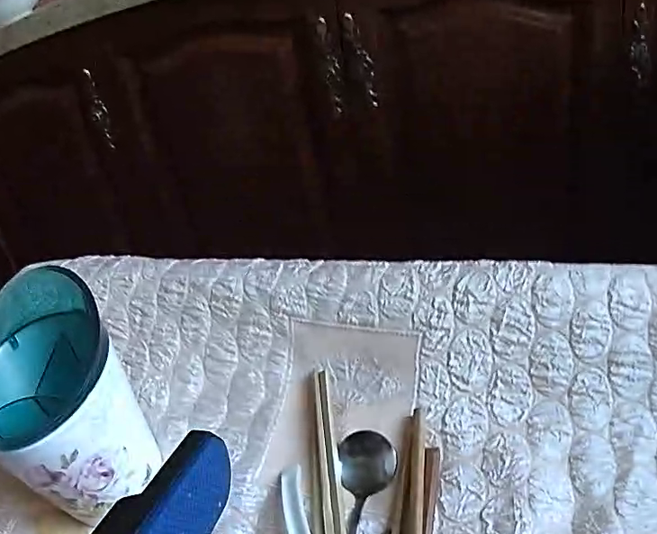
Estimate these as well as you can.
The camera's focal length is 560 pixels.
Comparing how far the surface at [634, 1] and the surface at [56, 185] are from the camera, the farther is the surface at [56, 185].
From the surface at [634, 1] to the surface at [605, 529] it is 67.8 centimetres.
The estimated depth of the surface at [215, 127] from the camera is 84.1 centimetres.
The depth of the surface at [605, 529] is 26.4 centimetres.
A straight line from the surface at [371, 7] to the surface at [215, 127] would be 30.2 centimetres long.
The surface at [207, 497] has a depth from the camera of 10.5 centimetres.
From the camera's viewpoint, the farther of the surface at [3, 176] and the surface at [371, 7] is the surface at [3, 176].
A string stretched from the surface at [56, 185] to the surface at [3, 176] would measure 13.6 centimetres.
